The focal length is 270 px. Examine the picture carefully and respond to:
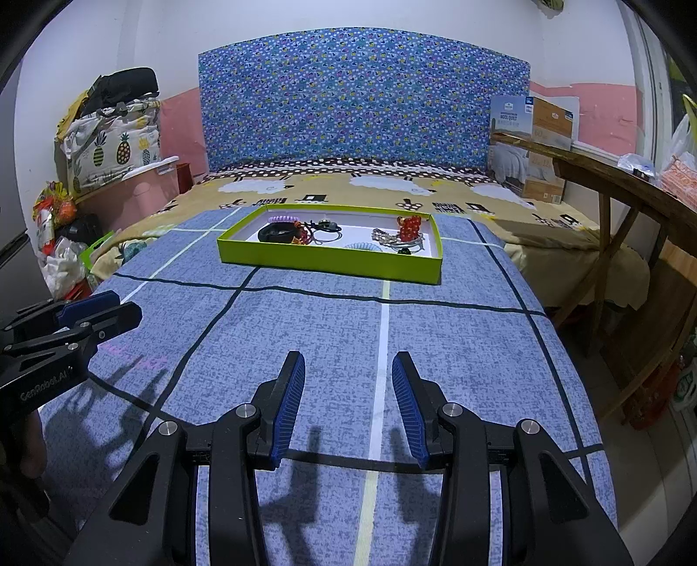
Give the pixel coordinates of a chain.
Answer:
[385, 237]

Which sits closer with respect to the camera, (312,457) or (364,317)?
(312,457)

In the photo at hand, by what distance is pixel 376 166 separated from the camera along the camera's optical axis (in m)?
1.268

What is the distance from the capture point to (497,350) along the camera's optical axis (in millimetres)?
201

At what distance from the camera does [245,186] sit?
98.4cm

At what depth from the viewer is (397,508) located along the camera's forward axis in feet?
0.349

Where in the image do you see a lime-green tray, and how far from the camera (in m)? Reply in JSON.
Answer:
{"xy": [327, 261], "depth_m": 0.294}

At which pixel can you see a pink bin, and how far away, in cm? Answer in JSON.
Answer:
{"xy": [130, 191], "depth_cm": 78.7}

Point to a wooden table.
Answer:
(627, 183)

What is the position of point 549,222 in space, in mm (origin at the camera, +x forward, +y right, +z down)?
(734, 725, -250)

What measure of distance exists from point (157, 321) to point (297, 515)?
228 mm

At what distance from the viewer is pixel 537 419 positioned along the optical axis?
14.1 cm

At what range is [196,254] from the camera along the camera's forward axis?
34.8 cm

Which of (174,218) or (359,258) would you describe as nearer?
(359,258)

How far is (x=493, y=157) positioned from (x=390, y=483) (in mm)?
1575

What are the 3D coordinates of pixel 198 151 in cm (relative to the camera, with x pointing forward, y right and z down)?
(128.6, -90.2, -85.5)

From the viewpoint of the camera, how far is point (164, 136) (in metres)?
1.199

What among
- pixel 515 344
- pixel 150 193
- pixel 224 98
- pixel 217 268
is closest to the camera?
pixel 515 344

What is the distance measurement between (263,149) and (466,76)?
1.236m

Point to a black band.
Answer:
(274, 234)

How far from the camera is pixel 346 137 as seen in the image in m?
1.280

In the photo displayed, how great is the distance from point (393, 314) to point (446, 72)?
1513 millimetres
